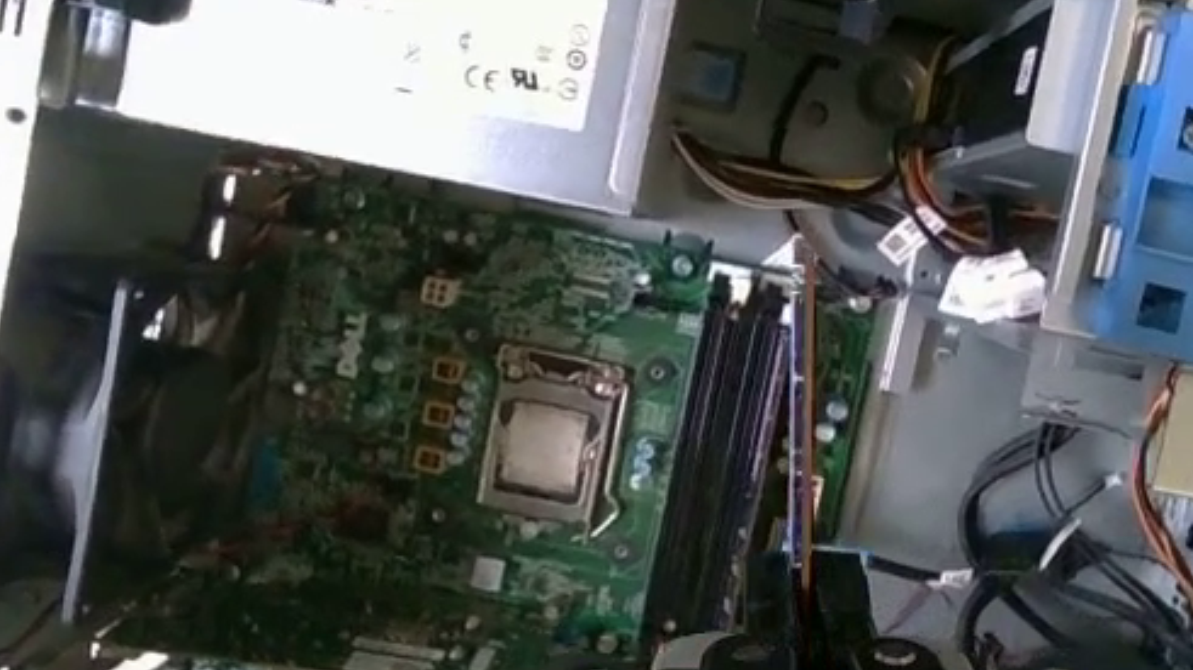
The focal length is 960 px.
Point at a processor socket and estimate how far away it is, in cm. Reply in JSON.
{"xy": [560, 406], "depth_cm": 38.0}
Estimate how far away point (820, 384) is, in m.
0.384
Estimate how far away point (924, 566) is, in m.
0.410
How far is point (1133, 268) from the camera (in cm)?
23.1
